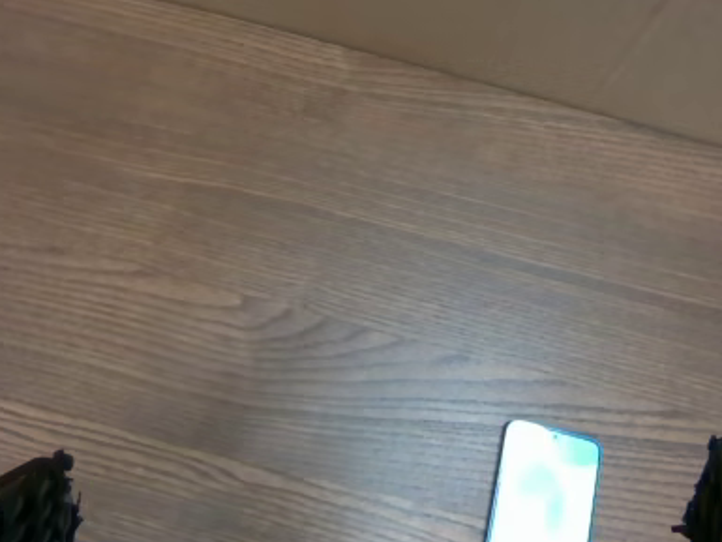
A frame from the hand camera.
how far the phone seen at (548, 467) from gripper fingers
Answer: 41 cm.
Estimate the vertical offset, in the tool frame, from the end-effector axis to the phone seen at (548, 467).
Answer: 26 cm down.
